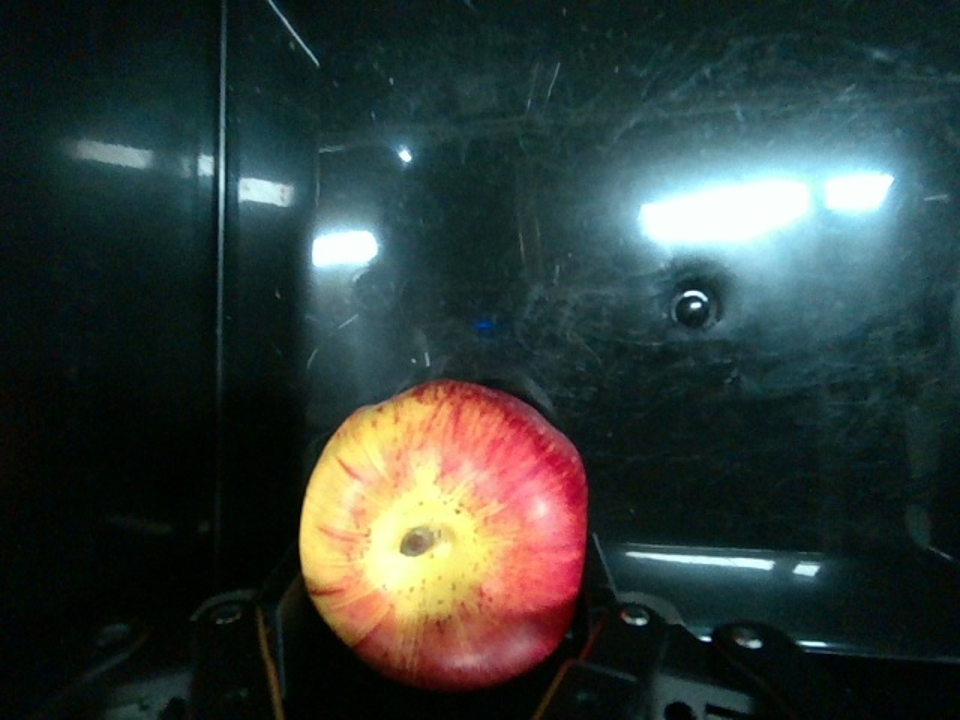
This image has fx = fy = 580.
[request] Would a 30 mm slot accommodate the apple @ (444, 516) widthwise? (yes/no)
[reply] No.
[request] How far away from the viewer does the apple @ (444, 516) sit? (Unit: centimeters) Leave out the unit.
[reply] 12.1
